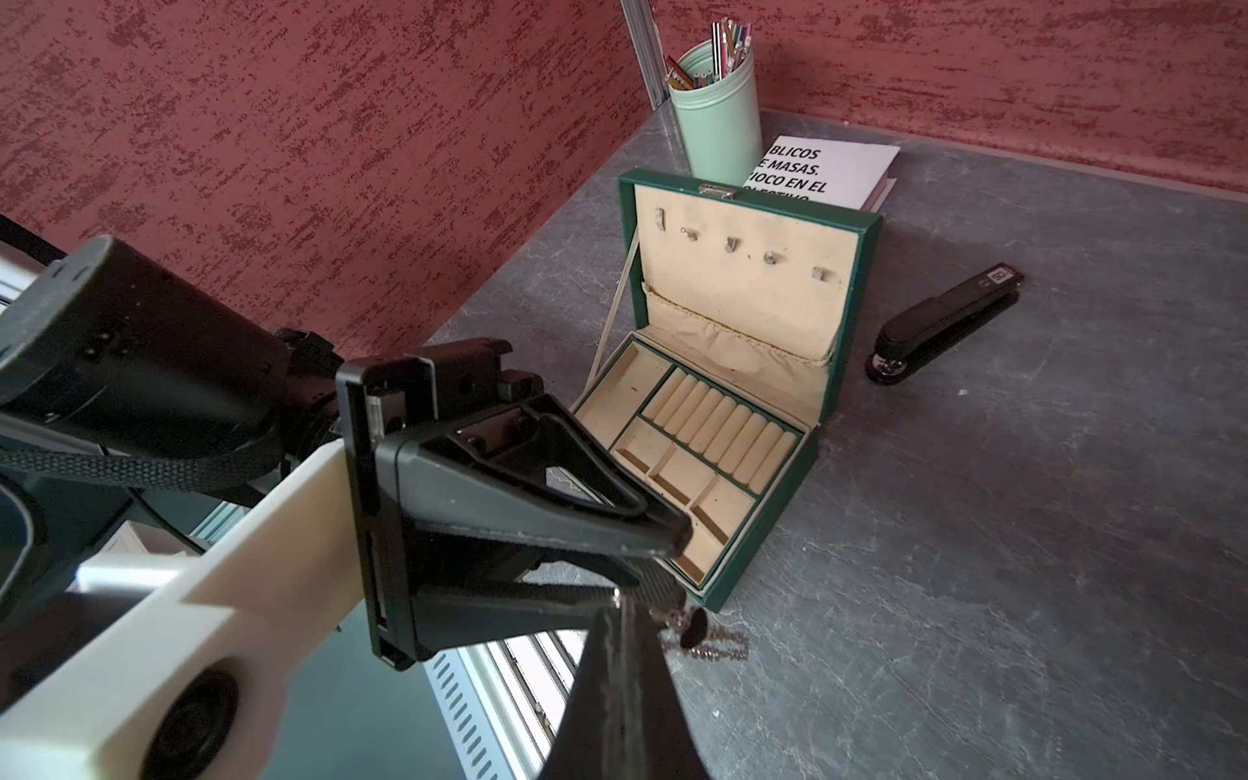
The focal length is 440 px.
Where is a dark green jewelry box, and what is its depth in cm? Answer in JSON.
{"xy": [708, 399], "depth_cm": 43.9}
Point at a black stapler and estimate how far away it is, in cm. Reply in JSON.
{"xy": [942, 318], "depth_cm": 39.5}
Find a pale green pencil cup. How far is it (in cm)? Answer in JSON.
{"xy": [717, 112], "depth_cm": 54.6}
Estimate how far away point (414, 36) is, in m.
0.604
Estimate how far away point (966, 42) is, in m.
0.483
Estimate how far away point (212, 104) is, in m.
0.515
